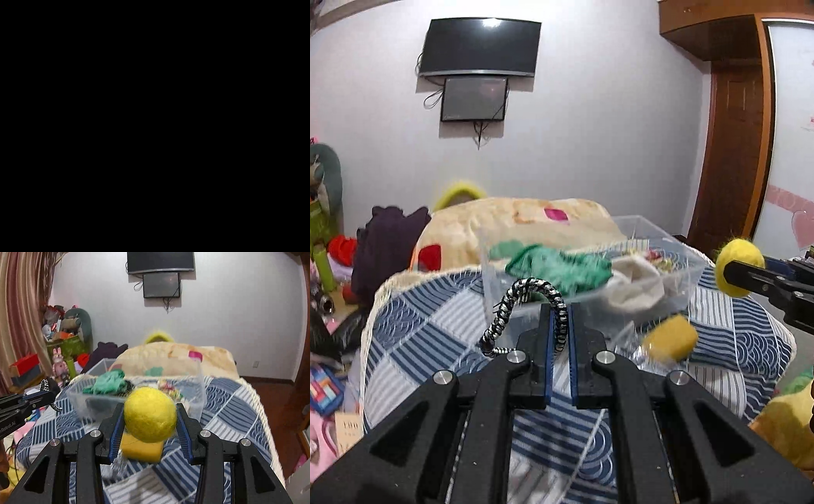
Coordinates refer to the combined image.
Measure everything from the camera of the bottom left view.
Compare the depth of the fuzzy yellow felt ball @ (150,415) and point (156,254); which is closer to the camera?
the fuzzy yellow felt ball @ (150,415)
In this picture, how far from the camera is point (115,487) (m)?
0.146 m
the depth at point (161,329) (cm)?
153.1 cm
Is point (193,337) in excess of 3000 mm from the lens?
no
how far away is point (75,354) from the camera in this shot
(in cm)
147.1 cm
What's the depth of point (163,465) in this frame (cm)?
17.5 cm
